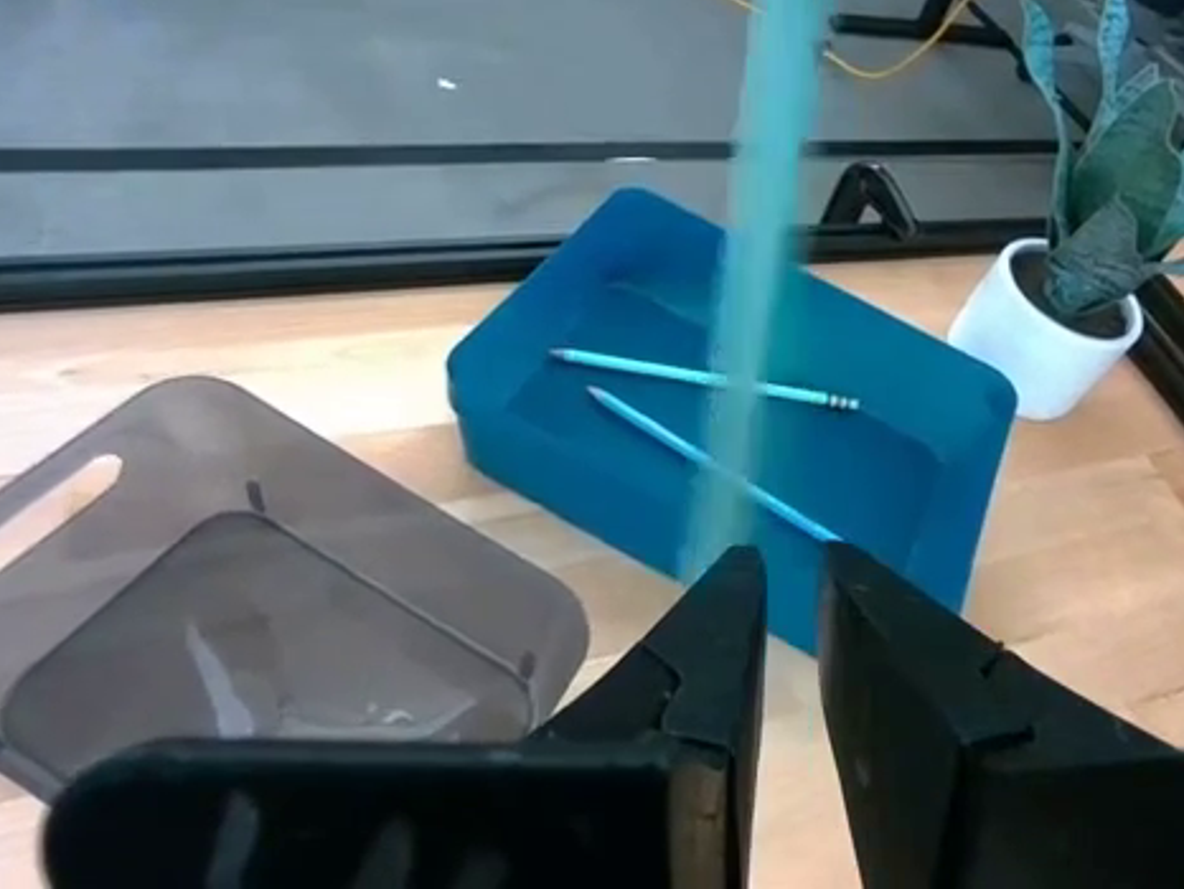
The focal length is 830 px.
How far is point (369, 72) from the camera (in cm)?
211.4
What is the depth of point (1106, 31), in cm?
43.9
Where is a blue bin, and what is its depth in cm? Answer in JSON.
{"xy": [885, 468], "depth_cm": 48.7}
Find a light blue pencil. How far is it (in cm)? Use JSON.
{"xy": [611, 402], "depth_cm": 45.2}
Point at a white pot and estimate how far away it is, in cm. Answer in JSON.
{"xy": [1055, 359], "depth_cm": 50.3}
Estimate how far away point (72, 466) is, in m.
0.293
